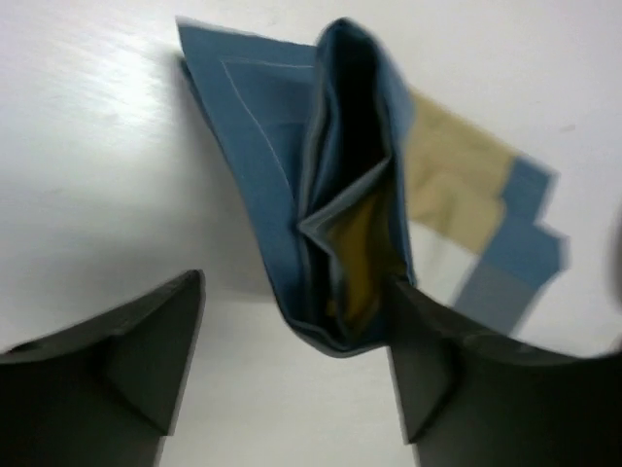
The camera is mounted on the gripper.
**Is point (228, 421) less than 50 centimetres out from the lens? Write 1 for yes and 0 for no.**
1

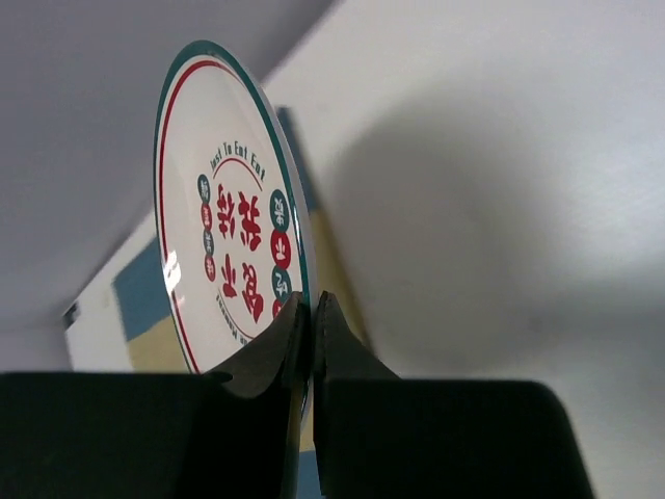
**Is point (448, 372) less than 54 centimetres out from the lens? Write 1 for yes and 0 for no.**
1

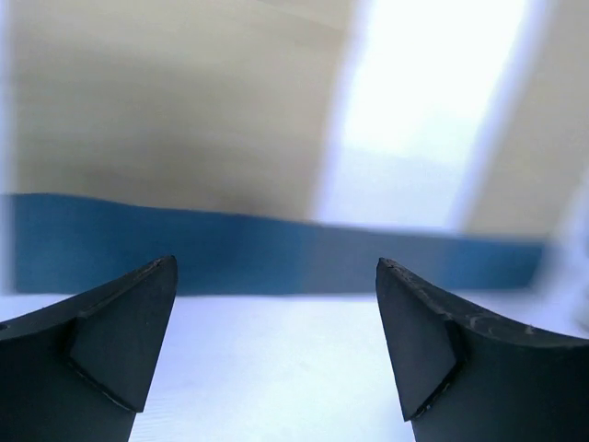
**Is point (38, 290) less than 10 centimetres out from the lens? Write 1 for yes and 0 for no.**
0

